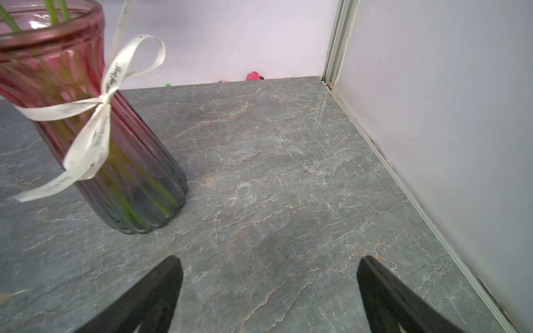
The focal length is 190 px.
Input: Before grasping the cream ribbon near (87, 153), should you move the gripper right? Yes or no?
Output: no
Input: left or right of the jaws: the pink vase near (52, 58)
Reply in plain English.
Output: The pink vase near (52, 58)? left.
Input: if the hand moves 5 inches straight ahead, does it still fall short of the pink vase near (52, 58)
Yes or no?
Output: no
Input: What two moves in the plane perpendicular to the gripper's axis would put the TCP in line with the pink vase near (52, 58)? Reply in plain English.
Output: Move the gripper 4.9 inches to the left and 3.5 inches up.
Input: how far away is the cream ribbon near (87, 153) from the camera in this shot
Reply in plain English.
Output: 5.5 inches or so.
